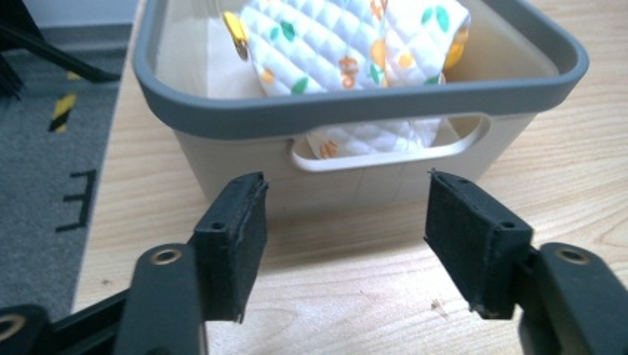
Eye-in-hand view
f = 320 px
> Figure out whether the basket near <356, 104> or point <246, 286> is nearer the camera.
point <246, 286>
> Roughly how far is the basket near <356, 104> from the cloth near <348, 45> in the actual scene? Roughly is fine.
2 inches
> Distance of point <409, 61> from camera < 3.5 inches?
nope
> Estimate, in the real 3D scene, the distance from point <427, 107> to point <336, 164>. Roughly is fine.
2 inches
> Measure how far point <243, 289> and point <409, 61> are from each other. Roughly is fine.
5 inches
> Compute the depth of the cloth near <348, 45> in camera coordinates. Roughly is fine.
6 inches
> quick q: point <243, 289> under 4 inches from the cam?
yep
